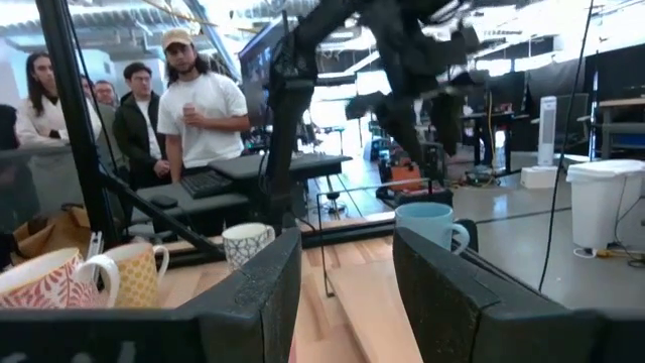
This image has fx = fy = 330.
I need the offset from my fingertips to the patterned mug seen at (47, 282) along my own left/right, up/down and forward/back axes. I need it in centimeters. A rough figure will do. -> 26 centimeters to the left, 13 centimeters down, 14 centimeters forward
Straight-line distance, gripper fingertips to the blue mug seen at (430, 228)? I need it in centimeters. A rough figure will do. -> 40 centimeters
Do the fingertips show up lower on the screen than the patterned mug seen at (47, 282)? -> no
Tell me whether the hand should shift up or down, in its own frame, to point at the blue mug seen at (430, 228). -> down
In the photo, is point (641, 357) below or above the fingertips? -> below
